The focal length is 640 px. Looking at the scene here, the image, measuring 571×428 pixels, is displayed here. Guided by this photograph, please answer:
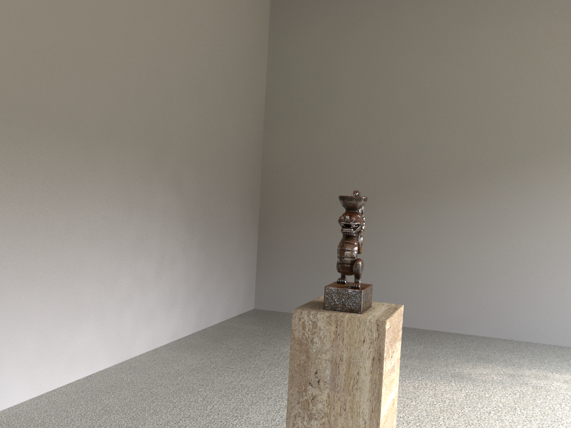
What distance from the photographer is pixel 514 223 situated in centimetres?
507

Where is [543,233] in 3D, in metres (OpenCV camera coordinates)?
(1.99, 0.15, 5.00)

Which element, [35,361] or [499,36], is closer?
[35,361]

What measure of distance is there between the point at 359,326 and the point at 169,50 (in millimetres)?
2768

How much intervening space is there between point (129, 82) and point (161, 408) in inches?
72.3

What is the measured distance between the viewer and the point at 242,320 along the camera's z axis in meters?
5.21

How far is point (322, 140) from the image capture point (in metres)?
5.56

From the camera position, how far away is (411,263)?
17.5ft

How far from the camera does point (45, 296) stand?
10.2ft

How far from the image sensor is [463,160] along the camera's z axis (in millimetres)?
5190

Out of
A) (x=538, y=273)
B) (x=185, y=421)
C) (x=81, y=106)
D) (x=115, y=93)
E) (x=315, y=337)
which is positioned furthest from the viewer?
(x=538, y=273)

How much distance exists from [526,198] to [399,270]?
1.14 metres

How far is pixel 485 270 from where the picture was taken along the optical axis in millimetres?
5144

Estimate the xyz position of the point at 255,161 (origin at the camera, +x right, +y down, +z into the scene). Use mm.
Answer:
(-260, -458, 5612)

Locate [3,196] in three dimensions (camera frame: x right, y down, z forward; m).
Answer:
(-1.25, -0.08, 2.80)

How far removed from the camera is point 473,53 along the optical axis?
5.16 m

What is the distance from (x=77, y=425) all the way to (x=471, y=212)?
139 inches

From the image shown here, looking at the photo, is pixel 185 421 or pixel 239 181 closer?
pixel 185 421

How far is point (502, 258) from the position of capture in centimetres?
510

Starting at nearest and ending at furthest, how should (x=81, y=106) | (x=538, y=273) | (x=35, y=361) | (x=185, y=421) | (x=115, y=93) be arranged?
(x=185, y=421), (x=35, y=361), (x=81, y=106), (x=115, y=93), (x=538, y=273)

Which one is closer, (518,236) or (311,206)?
(518,236)

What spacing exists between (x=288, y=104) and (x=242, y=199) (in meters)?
0.97

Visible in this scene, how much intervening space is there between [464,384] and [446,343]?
1108 millimetres
